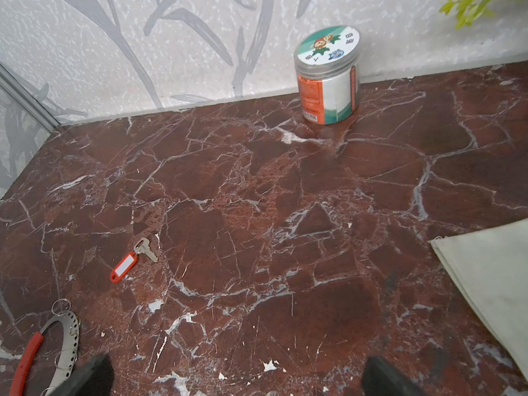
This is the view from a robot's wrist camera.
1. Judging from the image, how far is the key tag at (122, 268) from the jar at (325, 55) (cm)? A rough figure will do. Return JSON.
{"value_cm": 38}
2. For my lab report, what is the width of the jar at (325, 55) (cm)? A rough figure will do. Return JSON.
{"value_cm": 8}
